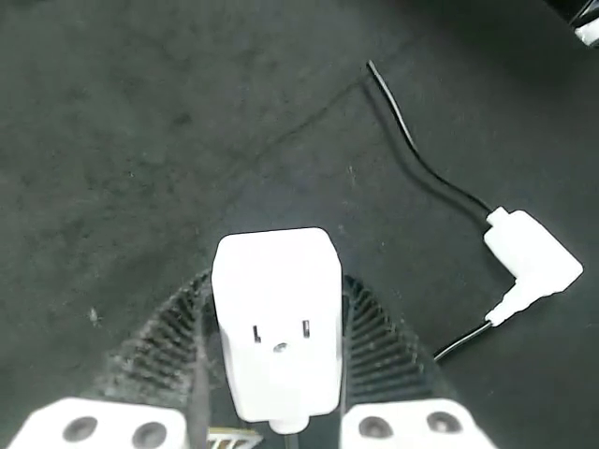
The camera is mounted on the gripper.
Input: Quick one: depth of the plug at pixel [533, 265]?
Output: 25.5 centimeters
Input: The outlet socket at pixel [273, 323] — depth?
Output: 11.1 centimeters
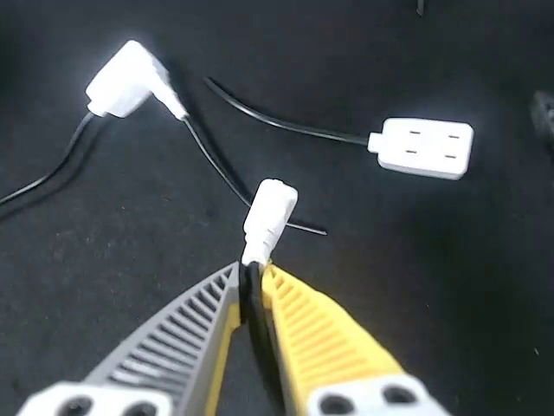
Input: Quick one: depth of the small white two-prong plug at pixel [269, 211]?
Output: 14.4 centimeters
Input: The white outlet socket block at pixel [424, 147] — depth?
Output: 23.1 centimeters
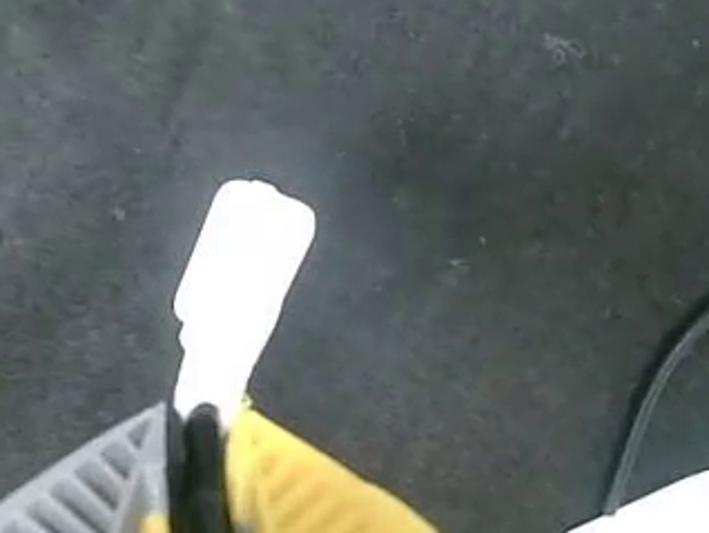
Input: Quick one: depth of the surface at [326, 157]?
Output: 19.8 centimeters
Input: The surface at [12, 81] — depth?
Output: 18.4 centimeters
